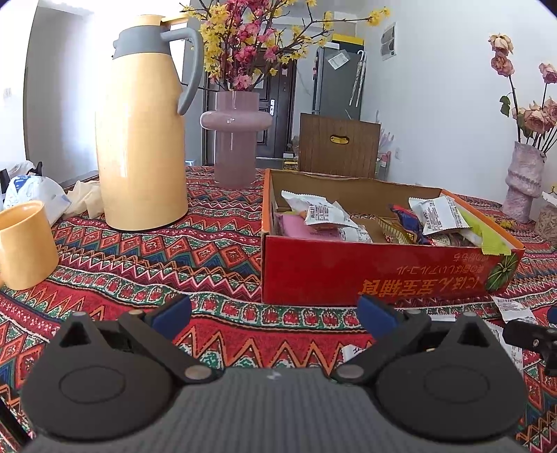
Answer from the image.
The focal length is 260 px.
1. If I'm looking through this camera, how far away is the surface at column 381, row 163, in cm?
Somewhere near 200.6 centimeters.
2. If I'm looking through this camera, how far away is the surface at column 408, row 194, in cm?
Somewhere near 41.0 centimeters.
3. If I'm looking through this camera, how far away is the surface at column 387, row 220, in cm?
Somewhere near 42.6 centimeters.
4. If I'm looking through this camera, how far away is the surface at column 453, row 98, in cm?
Somewhere near 103.3 centimeters.
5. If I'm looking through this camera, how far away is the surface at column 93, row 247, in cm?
Somewhere near 28.3 centimeters.
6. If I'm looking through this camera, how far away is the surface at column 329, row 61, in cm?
Somewhere near 253.0 centimeters.
